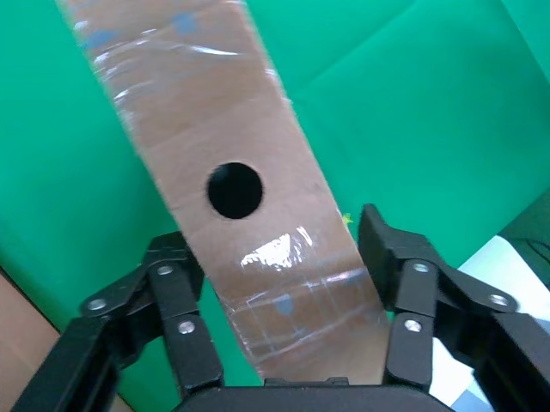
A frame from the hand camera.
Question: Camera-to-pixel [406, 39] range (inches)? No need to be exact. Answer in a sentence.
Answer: I'd estimate 15 in.

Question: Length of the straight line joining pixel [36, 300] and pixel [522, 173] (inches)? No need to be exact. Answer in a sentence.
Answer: It's about 21 in.

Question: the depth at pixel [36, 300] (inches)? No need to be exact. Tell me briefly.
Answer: Estimated at 13 in.

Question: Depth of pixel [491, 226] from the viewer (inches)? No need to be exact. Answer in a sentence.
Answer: That's 18 in.

